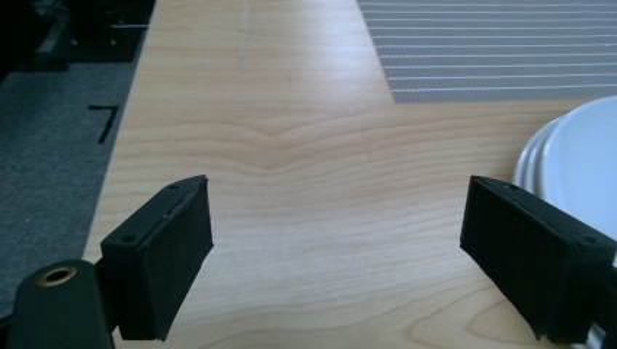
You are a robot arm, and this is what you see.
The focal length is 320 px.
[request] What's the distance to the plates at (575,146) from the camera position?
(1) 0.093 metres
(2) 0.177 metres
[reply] (2)
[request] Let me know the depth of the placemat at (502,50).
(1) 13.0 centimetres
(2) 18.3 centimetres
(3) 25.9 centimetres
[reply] (3)
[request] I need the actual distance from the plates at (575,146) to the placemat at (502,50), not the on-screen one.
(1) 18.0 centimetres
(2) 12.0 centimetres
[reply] (2)
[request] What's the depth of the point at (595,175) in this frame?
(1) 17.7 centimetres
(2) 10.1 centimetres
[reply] (1)
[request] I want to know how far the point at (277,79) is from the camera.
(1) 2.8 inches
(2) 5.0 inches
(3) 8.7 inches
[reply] (3)
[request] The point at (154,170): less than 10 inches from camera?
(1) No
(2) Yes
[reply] (2)
